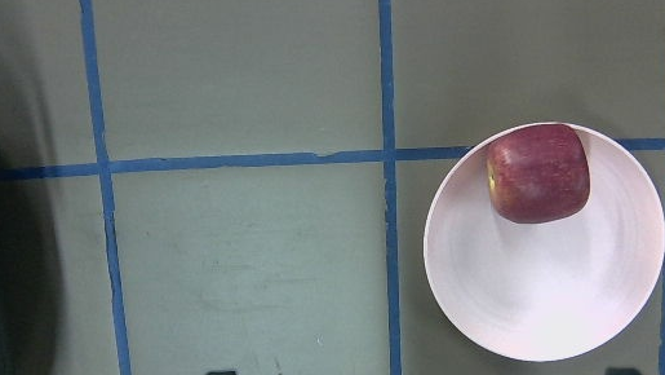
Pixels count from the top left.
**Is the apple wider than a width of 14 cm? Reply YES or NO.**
NO

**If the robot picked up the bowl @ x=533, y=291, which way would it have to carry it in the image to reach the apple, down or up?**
Up

